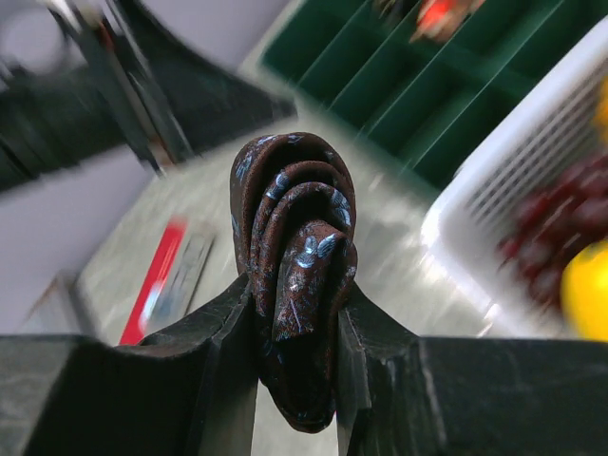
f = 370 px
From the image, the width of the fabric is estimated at 0.027 meters.
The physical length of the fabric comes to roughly 0.086 meters.
